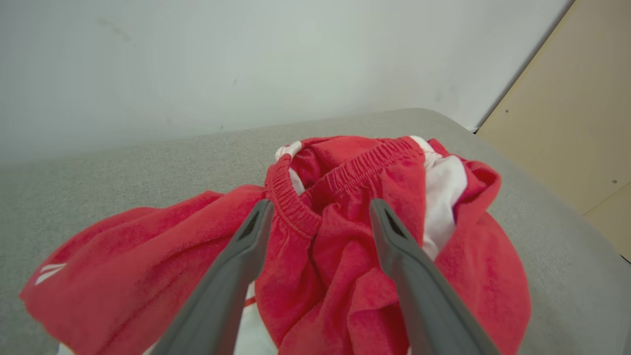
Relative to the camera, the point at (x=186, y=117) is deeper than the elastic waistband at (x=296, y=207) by 284 millimeters.
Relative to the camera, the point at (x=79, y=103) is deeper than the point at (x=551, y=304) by 91 millimeters.
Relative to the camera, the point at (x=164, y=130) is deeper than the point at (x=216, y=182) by 156 millimeters.
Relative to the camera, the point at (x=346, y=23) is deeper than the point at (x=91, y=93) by 139 millimeters.
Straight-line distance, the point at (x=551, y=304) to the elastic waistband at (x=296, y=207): 292 millimeters.
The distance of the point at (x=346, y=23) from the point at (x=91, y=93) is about 432 millimeters.
